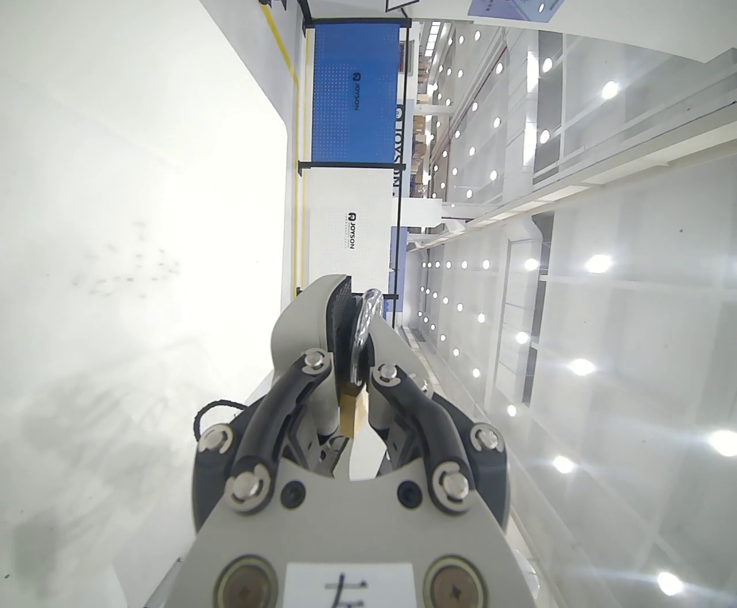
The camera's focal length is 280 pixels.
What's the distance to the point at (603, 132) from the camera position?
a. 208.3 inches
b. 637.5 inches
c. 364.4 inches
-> a
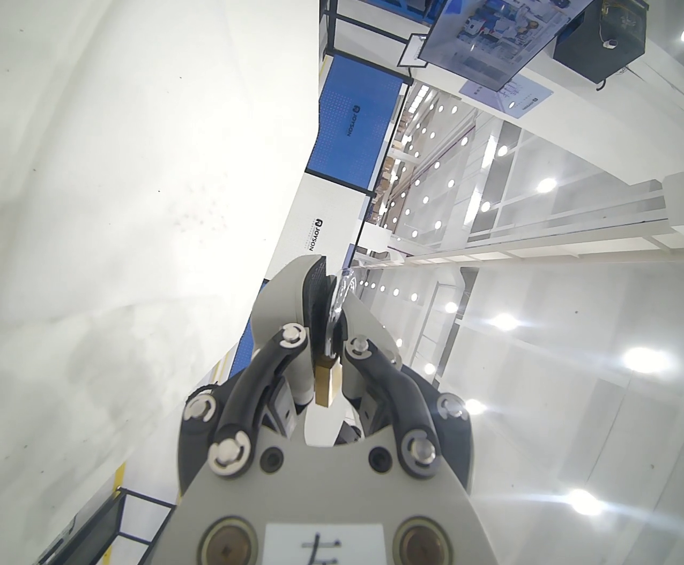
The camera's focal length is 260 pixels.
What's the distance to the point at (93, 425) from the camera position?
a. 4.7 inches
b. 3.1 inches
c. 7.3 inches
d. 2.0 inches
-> c
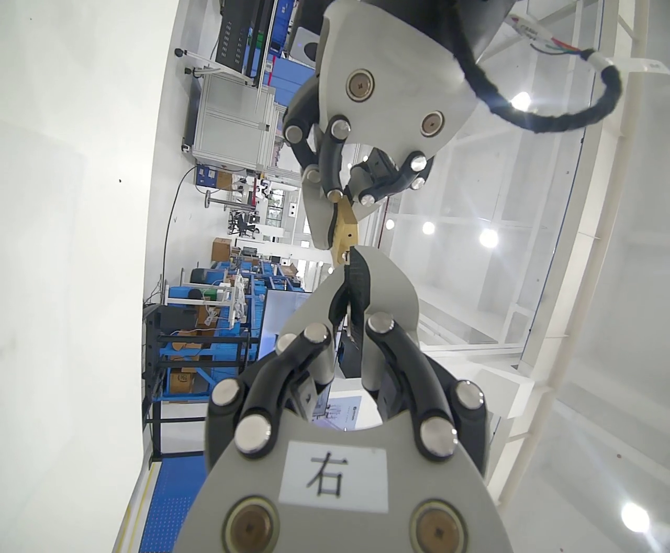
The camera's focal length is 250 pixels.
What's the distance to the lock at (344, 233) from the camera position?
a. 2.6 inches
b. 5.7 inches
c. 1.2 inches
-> b
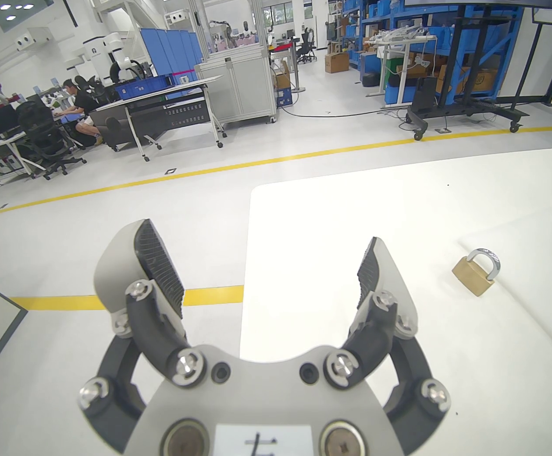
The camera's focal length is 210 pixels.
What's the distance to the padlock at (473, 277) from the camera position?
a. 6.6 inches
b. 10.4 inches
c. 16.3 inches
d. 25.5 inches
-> b
